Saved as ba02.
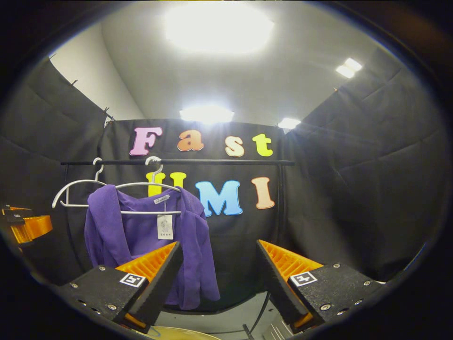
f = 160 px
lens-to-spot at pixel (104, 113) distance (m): 1.0
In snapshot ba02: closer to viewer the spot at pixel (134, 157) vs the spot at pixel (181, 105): spot at pixel (134, 157)
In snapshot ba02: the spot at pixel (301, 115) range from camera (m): 3.2
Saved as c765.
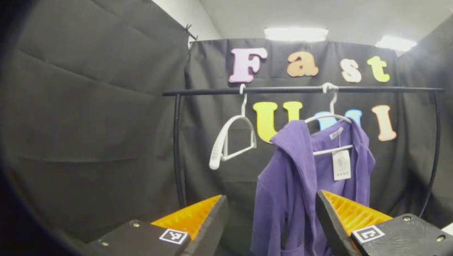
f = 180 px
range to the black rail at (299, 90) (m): 0.4
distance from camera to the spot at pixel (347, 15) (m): 1.8
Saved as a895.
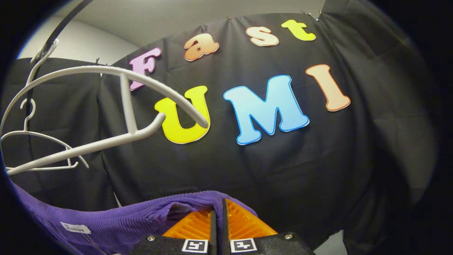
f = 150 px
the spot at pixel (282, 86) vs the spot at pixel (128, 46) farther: spot at pixel (128, 46)
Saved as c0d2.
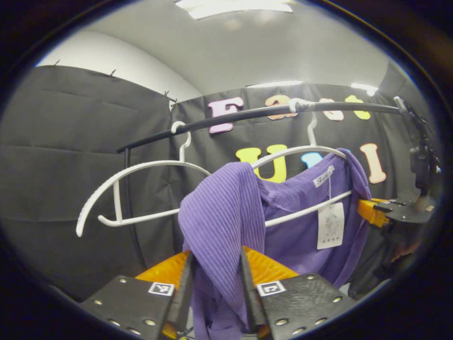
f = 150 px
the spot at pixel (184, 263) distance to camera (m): 0.1
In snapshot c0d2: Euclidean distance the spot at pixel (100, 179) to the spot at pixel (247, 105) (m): 1.1
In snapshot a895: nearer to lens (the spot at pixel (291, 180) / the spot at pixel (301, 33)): spot at pixel (291, 180)
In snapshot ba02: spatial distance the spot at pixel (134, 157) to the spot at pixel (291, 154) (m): 1.4
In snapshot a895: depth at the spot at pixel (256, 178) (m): 0.6
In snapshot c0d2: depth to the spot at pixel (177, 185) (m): 1.0
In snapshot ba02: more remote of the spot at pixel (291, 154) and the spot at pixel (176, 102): spot at pixel (176, 102)
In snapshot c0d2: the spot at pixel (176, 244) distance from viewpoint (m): 0.9
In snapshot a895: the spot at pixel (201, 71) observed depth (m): 0.8
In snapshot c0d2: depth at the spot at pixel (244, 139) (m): 1.0
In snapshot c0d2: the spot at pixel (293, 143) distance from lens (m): 0.9
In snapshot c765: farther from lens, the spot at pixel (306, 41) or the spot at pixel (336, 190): spot at pixel (306, 41)
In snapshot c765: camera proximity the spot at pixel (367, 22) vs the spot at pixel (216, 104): spot at pixel (216, 104)
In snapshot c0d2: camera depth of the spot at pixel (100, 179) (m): 0.6
